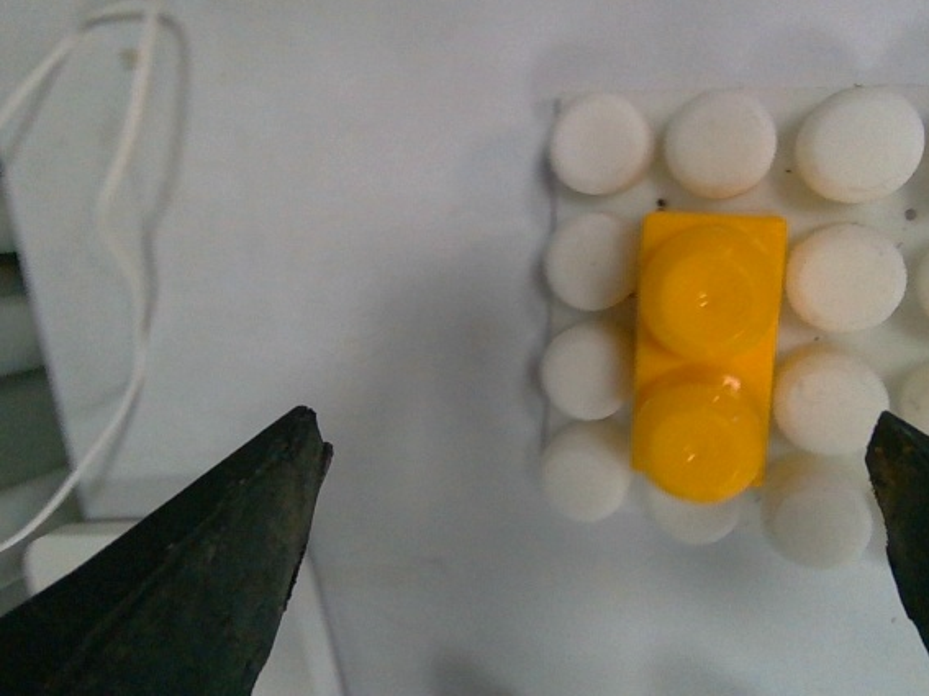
required lateral move for the block located at <705, 354>: right
gripper advance to level with the block located at <705, 354>: 3.4 centimetres
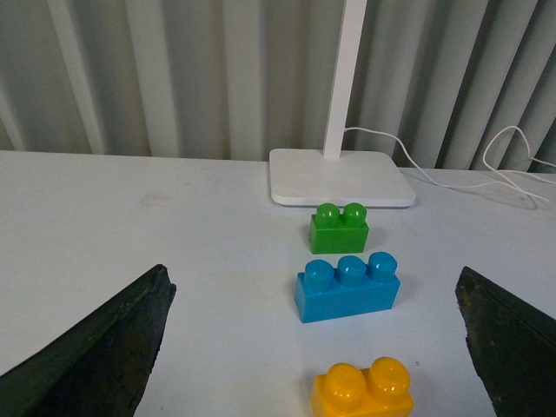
required lateral move for the blue brick located at <347, 287>: right
gripper advance to level with the yellow block located at <362, 390>: 5.4 centimetres
